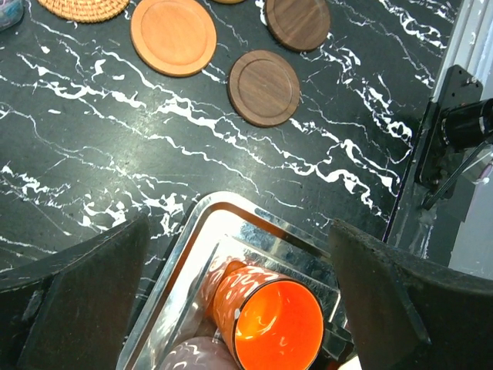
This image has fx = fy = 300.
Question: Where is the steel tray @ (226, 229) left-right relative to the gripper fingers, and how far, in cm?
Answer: 1.4cm to the left

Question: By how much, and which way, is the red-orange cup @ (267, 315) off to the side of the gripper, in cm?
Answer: 3.1cm to the right

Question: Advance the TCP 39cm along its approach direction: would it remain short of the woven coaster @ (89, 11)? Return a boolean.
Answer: False

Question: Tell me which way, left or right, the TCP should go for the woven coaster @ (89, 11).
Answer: Left

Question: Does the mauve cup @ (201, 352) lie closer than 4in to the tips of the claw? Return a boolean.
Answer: False

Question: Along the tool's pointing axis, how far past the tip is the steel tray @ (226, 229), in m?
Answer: 0.097m

